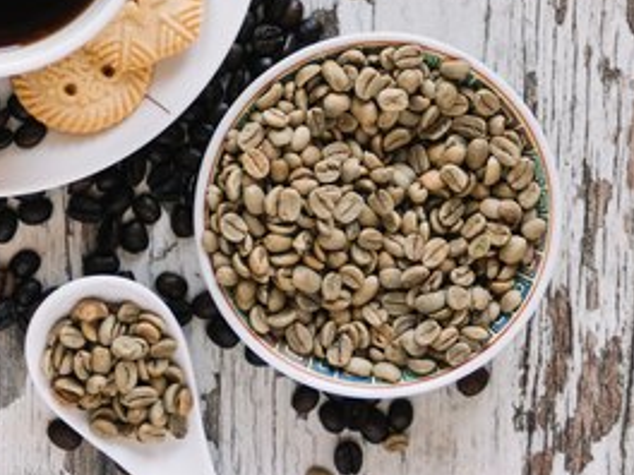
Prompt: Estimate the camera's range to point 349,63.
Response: About 0.673 m

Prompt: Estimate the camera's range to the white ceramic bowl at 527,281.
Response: About 0.678 m

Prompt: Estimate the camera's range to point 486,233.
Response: About 0.675 m

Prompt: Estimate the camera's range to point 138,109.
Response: About 0.653 m

